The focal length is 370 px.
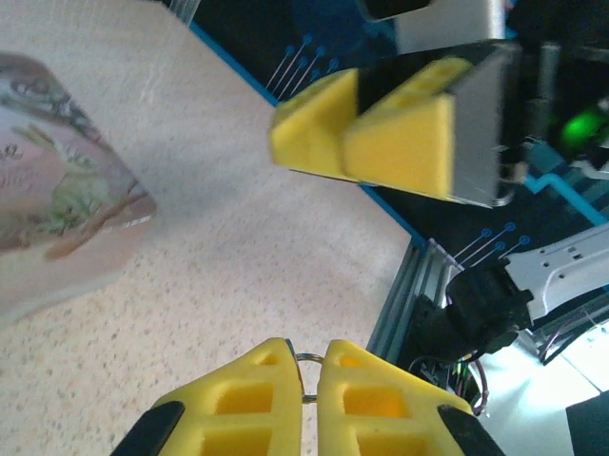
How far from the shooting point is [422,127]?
122 millimetres

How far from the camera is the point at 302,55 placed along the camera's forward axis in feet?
2.474

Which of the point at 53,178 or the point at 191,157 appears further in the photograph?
the point at 191,157

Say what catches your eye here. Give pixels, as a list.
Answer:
- key (306,372)

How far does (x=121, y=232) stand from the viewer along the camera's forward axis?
248 millimetres

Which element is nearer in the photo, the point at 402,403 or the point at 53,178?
the point at 402,403

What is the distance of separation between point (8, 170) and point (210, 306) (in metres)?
0.189

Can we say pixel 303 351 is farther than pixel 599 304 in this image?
No

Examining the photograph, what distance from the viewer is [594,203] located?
622 mm

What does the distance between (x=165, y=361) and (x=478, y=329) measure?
0.324 meters

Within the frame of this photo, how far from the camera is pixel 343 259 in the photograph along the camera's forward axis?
1.732 ft

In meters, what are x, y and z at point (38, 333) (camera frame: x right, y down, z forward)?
(-0.181, 0.072, 0.249)

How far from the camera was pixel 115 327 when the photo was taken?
282mm

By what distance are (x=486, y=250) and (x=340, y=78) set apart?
2.154 feet

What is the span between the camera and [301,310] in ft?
1.352

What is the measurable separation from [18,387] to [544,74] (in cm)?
32.6

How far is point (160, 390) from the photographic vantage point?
0.887ft

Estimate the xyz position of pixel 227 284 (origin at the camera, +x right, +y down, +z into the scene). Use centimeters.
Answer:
(-7.8, 5.8, 37.6)
